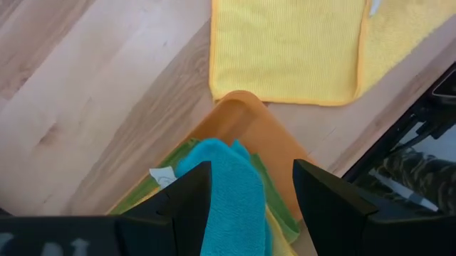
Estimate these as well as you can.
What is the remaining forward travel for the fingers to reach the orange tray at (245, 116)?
14.2 centimetres
